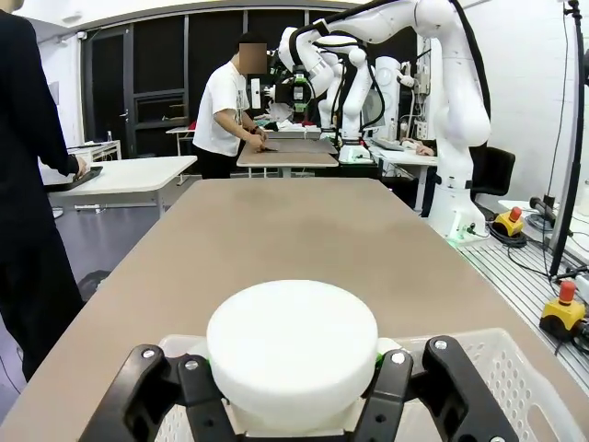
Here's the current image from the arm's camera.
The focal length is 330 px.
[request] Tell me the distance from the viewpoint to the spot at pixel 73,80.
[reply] roughly 377.8 centimeters
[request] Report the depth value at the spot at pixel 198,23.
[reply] roughly 374.8 centimeters
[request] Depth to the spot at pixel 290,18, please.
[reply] roughly 382.2 centimeters
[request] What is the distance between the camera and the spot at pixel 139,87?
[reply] roughly 409.2 centimeters
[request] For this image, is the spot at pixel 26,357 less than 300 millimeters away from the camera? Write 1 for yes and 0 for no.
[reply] 0
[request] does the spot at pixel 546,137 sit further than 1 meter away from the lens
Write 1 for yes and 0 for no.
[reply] 1
